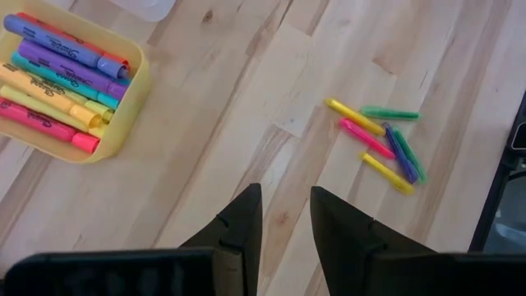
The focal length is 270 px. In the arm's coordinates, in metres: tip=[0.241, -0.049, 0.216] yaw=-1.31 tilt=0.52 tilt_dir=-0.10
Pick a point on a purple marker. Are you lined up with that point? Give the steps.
Purple marker: pixel (41, 56)
Going straight down, the gripper lands at: (238, 191)
Gap right in the image ≈ -0.206 m
Gap up in the image ≈ 0.137 m
Image right, in the arm's axes = (cos(yaw), sin(yaw)) = (cos(-1.31), sin(-1.31)) = (0.258, -0.966)
Image up, in the arm's axes = (-sin(yaw), cos(yaw)) = (0.966, 0.258)
Move = gap right × image right + gap up × image up = -0.206 × (0.258, -0.966) + 0.137 × (0.966, 0.258) = (0.079, 0.234) m
Target = tip + move = (0.241, -0.049) + (0.079, 0.234) = (0.320, 0.185) m
Distance to move = √(0.079² + 0.234²) = 0.247 m
Lined up (within 0.02 m)? 0.247 ≥ 0.02, so no
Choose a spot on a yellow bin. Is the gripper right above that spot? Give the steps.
Yellow bin: pixel (112, 42)
Going straight down, the gripper lands at: (238, 191)
Gap right in the image ≈ -0.136 m
Gap up in the image ≈ 0.152 m
Image right, in the arm's axes = (cos(yaw), sin(yaw)) = (cos(-1.31), sin(-1.31)) = (0.258, -0.966)
Image up, in the arm's axes = (-sin(yaw), cos(yaw)) = (0.966, 0.258)
Move = gap right × image right + gap up × image up = -0.136 × (0.258, -0.966) + 0.152 × (0.966, 0.258) = (0.112, 0.171) m
Target = tip + move = (0.241, -0.049) + (0.112, 0.171) = (0.353, 0.122) m
Distance to move = √(0.112² + 0.171²) = 0.204 m
Lined up (within 0.02 m)? 0.204 ≥ 0.02, so no
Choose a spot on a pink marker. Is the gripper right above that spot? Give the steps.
Pink marker: pixel (355, 131)
Going straight down, the gripper lands at: (238, 191)
Gap right in the image ≈ 0.146 m
Gap up in the image ≈ 0.076 m
Image right, in the arm's axes = (cos(yaw), sin(yaw)) = (cos(-1.31), sin(-1.31)) = (0.258, -0.966)
Image up, in the arm's axes = (-sin(yaw), cos(yaw)) = (0.966, 0.258)
Move = gap right × image right + gap up × image up = 0.146 × (0.258, -0.966) + 0.076 × (0.966, 0.258) = (0.111, -0.121) m
Target = tip + move = (0.241, -0.049) + (0.111, -0.121) = (0.352, -0.170) m
Distance to move = √(0.111² + (-0.121)²) = 0.164 m
Lined up (within 0.02 m)? 0.164 ≥ 0.02, so no
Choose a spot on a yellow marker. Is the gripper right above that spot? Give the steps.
Yellow marker: pixel (342, 109)
Going straight down, the gripper lands at: (238, 191)
Gap right in the image ≈ 0.129 m
Gap up in the image ≈ 0.103 m
Image right, in the arm's axes = (cos(yaw), sin(yaw)) = (cos(-1.31), sin(-1.31)) = (0.258, -0.966)
Image up, in the arm's axes = (-sin(yaw), cos(yaw)) = (0.966, 0.258)
Move = gap right × image right + gap up × image up = 0.129 × (0.258, -0.966) + 0.103 × (0.966, 0.258) = (0.133, -0.098) m
Target = tip + move = (0.241, -0.049) + (0.133, -0.098) = (0.374, -0.147) m
Distance to move = √(0.133² + (-0.098)²) = 0.165 m
Lined up (within 0.02 m)? 0.165 ≥ 0.02, so no
